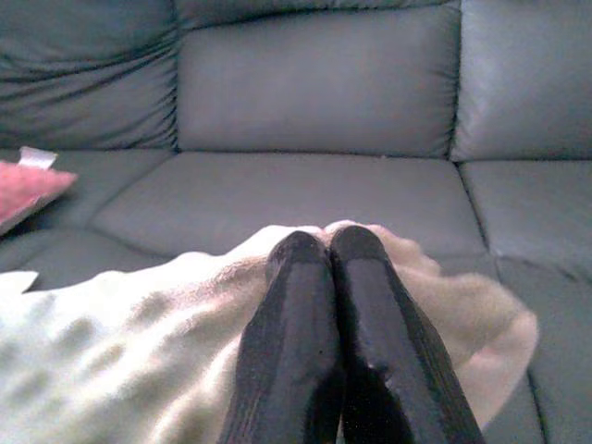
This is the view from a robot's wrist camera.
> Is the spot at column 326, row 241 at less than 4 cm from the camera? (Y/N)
N
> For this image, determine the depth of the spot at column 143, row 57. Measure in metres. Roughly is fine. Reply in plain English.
The spot at column 143, row 57 is at a depth of 0.78 m.
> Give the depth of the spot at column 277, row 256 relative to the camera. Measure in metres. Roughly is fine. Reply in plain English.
The spot at column 277, row 256 sits 0.09 m from the camera.
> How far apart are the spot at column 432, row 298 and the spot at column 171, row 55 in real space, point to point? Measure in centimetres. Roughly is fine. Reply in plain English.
The distance separating the spot at column 432, row 298 and the spot at column 171, row 55 is roughly 83 cm.
